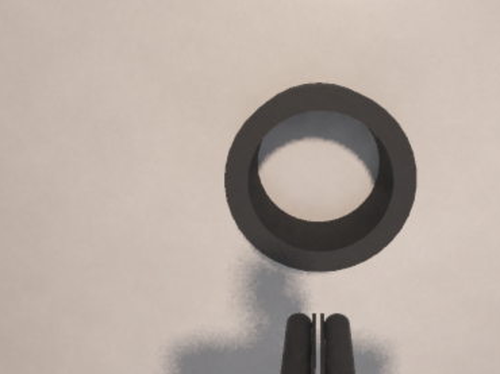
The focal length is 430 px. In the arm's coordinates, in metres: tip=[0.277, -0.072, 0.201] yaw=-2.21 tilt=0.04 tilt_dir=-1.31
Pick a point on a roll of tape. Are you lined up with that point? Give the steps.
Roll of tape: at (335, 234)
Where the gripper would land: (312, 182)
Gap right in the picture ≈ 0.013 m
Gap up in the picture ≈ -0.025 m
Picture right, in the arm's axes = (cos(yaw), sin(yaw)) = (cos(-2.21), sin(-2.21)) = (-0.597, -0.803)
Picture up, in the arm's axes = (-sin(yaw), cos(yaw)) = (0.803, -0.597)
Move = gap right * picture right + gap up * picture up = 0.013 * (-0.597, -0.803) + (-0.025) * (0.803, -0.597) = (-0.028, 0.004) m
Goal = tip + move = (0.277, -0.072) + (-0.028, 0.004) = (0.249, -0.068) m
Distance to move = sqrt((-0.028)^2 + 0.004^2) = 0.028 m
Lined up (within 0.02 m)? 0.028 >= 0.02, so no
